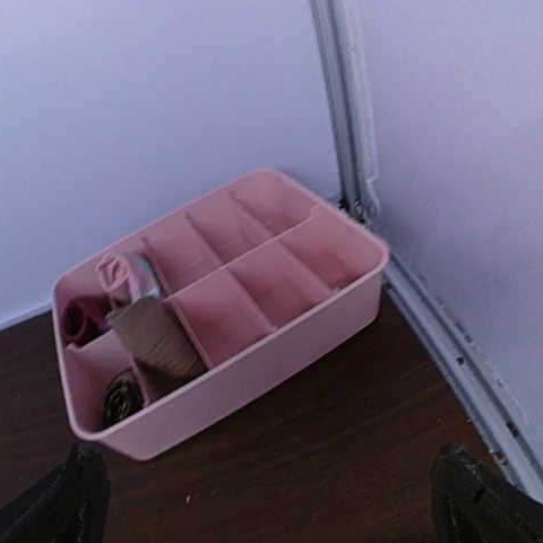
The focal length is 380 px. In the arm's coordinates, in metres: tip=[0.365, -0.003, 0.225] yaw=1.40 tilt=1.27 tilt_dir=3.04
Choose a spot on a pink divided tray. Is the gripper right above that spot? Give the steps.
Pink divided tray: at (269, 276)
Where the gripper would land: below the image
Gap right in the image ~ -0.031 m
Gap up in the image ~ 0.252 m
Image right, in the arm's axes = (cos(yaw), sin(yaw)) = (cos(1.40), sin(1.40)) = (0.170, 0.985)
Image up, in the arm's axes = (-sin(yaw), cos(yaw)) = (-0.985, 0.170)
Move = gap right * image right + gap up * image up = -0.031 * (0.170, 0.985) + 0.252 * (-0.985, 0.170) = (-0.253, 0.012) m
Goal = tip + move = (0.365, -0.003) + (-0.253, 0.012) = (0.112, 0.009) m
Length of the move = sqrt((-0.253)**2 + 0.012**2) = 0.253 m
Lined up (within 0.02 m)? 0.253 >= 0.02, so no
